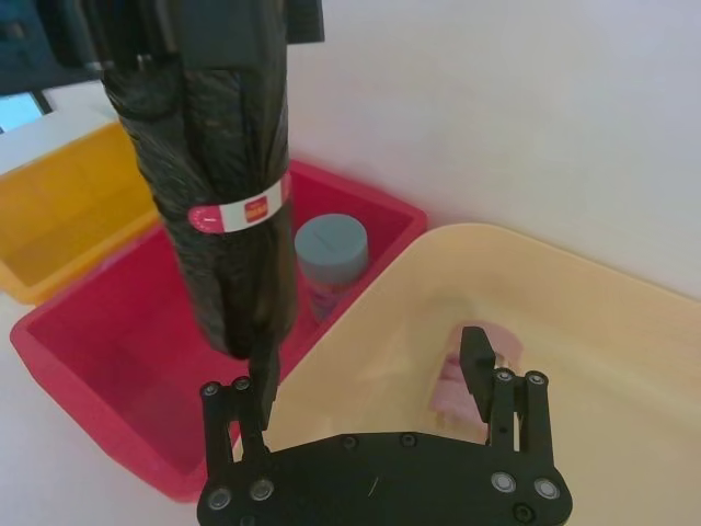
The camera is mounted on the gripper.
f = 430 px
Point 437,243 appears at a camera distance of 31 cm.
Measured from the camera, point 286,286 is 15 cm away.
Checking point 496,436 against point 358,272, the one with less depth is point 496,436.
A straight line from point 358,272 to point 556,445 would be 17 cm long.
